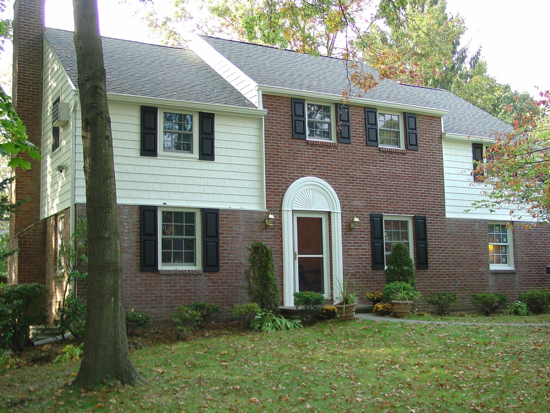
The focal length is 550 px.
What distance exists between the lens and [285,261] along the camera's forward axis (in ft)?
43.0

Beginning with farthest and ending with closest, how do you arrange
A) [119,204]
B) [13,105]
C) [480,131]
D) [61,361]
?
[480,131] > [13,105] > [119,204] > [61,361]

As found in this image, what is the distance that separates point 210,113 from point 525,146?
7677 millimetres

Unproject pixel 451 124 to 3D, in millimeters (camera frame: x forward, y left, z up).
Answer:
(17062, -5436, 2534)

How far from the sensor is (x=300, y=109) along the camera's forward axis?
13938 millimetres

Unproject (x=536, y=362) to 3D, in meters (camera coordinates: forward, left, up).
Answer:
(8.16, -3.86, -2.30)

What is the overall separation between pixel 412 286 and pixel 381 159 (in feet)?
11.5

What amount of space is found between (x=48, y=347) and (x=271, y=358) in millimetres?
4532

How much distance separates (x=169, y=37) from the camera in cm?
2741

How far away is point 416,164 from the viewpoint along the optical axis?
1535 centimetres

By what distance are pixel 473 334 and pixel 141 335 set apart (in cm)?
631

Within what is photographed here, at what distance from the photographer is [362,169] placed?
572 inches

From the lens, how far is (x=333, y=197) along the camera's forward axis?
45.8 feet

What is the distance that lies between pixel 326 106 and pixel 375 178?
90.0 inches

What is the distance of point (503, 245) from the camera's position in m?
16.6

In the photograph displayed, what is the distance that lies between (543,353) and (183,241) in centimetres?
742

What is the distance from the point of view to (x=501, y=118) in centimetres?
3684

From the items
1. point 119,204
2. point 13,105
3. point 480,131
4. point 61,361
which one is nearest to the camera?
point 61,361

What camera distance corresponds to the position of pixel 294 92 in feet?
45.3

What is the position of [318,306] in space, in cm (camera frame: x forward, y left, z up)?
(1185, -92, -214)

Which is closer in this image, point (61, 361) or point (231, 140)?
point (61, 361)

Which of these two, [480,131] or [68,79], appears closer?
[68,79]
